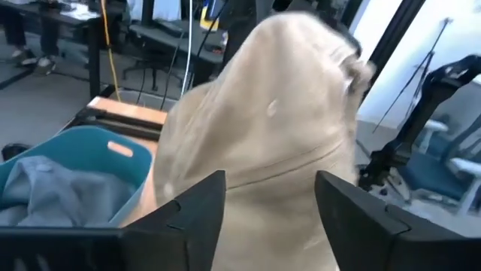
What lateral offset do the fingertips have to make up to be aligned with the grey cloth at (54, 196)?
left by 0.27 metres

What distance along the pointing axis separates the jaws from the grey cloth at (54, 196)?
approx. 0.19 metres

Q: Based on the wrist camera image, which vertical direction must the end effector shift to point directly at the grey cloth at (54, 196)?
down

